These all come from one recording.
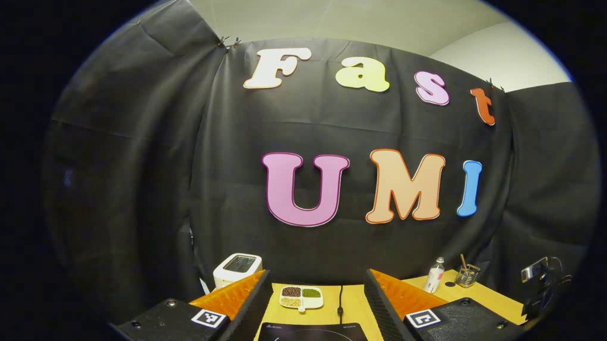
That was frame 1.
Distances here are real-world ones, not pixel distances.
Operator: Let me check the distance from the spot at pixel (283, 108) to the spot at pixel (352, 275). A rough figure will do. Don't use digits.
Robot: eighty-one centimetres
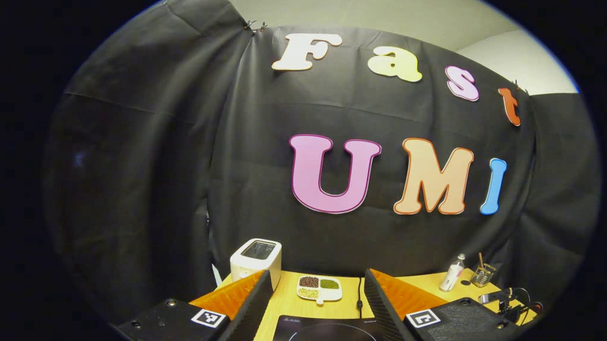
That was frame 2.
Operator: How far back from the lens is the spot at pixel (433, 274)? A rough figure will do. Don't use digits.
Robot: fifty-six centimetres
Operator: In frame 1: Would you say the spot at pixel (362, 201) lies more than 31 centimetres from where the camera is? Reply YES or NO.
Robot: YES
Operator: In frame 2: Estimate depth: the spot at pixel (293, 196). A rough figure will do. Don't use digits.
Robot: sixty-eight centimetres
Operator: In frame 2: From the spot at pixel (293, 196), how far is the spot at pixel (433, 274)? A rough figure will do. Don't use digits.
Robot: seventy-three centimetres
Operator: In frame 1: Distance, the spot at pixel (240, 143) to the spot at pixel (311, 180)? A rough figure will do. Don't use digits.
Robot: thirty-three centimetres
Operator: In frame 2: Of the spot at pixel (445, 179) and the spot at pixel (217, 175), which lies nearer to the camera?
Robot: the spot at pixel (445, 179)
